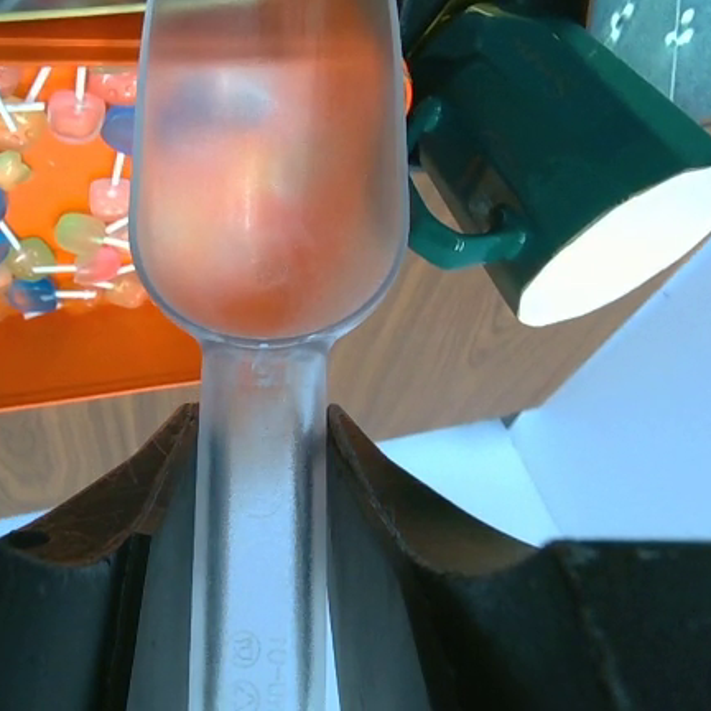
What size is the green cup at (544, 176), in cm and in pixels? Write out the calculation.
Real size: about 12.2 cm
Opposite edges: (412, 69), (658, 270)
Apparent size = sqrt((658 - 412)^2 + (270 - 69)^2) = 318 px
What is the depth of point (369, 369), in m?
0.511
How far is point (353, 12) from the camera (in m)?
0.132
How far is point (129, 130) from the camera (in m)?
0.255
